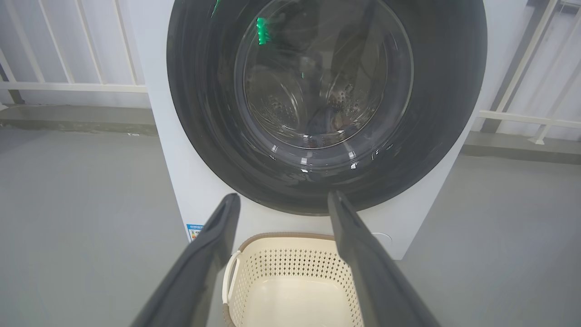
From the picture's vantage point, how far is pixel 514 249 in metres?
0.67

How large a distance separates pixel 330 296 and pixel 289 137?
1.266 ft

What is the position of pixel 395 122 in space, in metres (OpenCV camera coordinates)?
(0.182, -0.065, 0.388)

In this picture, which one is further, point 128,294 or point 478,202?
point 478,202

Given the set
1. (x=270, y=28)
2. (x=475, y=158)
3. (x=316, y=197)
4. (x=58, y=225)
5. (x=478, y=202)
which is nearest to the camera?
(x=270, y=28)

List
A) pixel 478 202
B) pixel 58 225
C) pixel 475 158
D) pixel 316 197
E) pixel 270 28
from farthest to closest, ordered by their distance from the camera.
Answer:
pixel 475 158, pixel 478 202, pixel 58 225, pixel 316 197, pixel 270 28

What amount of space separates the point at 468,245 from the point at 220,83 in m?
0.83

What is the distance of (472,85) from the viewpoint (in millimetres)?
321

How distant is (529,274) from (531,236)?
0.21m

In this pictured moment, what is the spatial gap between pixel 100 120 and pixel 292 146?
3.628 feet

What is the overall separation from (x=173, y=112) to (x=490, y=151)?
165.7 cm

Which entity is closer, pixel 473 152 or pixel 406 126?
pixel 406 126

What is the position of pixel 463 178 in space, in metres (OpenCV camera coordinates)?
(0.816, 0.089, 1.034)

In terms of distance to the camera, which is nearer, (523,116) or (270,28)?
(270,28)

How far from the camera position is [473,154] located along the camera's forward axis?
1281mm

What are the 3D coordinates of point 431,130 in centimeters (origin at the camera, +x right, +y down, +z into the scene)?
(23.2, -4.9, 36.2)

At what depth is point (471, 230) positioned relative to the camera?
0.73 m

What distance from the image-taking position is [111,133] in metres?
1.05

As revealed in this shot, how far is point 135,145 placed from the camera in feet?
3.21

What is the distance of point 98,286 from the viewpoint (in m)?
0.49

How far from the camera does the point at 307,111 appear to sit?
41.2cm

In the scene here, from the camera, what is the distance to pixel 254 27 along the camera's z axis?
0.33 metres

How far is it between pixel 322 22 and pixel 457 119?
259 millimetres
